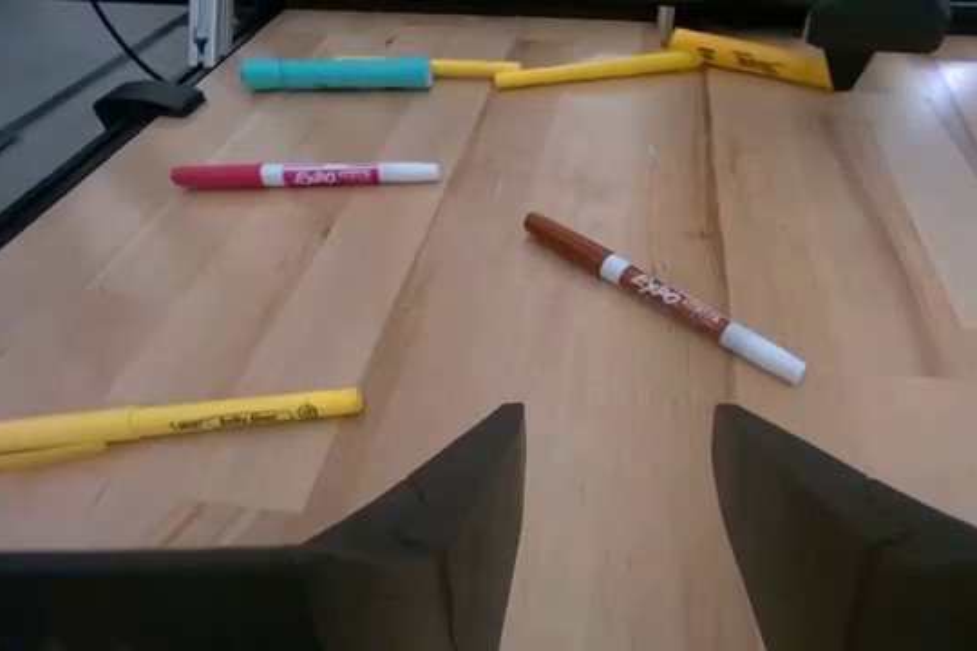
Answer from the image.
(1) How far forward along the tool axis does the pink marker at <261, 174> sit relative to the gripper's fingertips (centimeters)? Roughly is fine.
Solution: 21 centimeters
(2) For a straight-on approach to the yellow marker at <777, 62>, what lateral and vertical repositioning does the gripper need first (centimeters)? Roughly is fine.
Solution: Right by 12 centimeters and up by 8 centimeters
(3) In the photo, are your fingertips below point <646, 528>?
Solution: No
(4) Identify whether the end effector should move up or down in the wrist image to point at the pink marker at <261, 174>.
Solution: Up
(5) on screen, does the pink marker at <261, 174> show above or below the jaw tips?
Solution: Above
